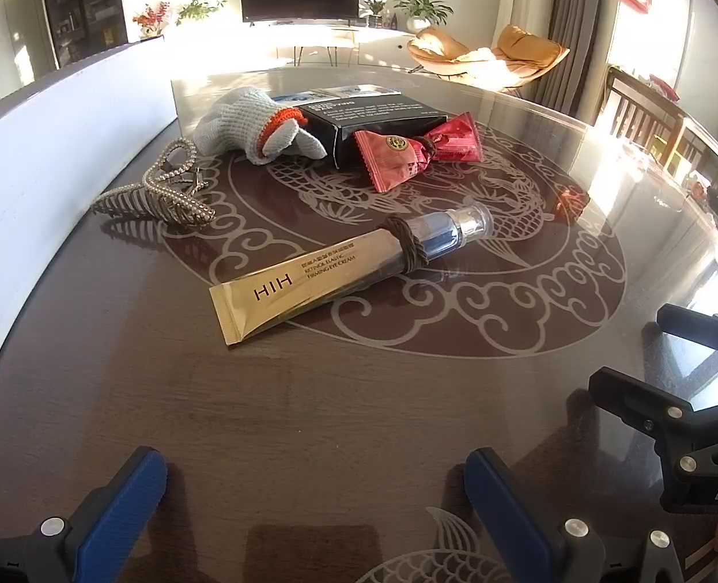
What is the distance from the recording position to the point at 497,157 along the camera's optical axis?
28.2 centimetres

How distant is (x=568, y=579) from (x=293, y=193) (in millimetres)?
214

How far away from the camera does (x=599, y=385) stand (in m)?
0.125

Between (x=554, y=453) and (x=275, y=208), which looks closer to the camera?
(x=554, y=453)

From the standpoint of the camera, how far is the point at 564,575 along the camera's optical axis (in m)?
0.044

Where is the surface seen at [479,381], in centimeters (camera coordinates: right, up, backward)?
(4.8, -3.3, -13.0)

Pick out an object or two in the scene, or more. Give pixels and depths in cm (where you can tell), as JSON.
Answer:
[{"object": "brown tie", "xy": [431, 148]}, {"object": "tabletop", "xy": [322, 411], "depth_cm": 11.6}, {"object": "black rectangular carton", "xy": [369, 117], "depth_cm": 22.6}]

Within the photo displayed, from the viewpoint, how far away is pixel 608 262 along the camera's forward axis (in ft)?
0.663

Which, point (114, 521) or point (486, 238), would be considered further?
point (486, 238)

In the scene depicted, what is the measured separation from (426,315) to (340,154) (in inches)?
5.18

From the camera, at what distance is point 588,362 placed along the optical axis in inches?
5.62

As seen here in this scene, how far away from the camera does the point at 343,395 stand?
0.121m

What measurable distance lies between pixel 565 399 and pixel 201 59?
3124 mm

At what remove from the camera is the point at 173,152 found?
0.788ft

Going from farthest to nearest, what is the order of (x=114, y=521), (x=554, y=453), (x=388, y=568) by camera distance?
(x=554, y=453), (x=388, y=568), (x=114, y=521)

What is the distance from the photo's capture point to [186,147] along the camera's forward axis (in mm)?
185

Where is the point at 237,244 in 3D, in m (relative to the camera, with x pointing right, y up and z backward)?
(-0.061, 0.025, -0.173)

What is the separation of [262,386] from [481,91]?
1.830 ft
